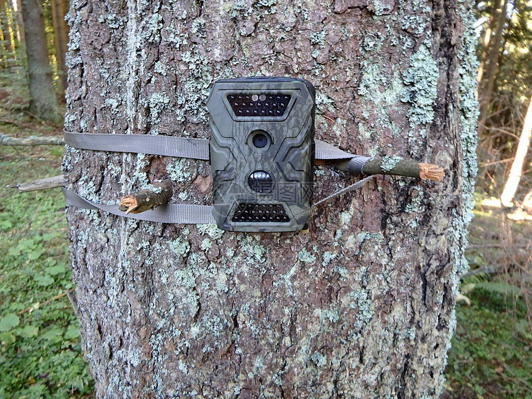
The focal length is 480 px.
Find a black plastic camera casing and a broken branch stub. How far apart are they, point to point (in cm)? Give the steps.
Black plastic camera casing: at (262, 153), depth ≈ 41.7 cm
Broken branch stub: at (146, 198), depth ≈ 41.5 cm
Offset across the image ≈ 10.8 cm
Depth offset = 41.7 - 41.5 = 0.2 cm
Distance = √(offset across the image² + depth offset²) = √(10.8² + 0.2²) = 10.8 cm
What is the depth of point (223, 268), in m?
0.466
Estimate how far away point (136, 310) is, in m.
0.493
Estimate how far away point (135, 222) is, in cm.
48.4
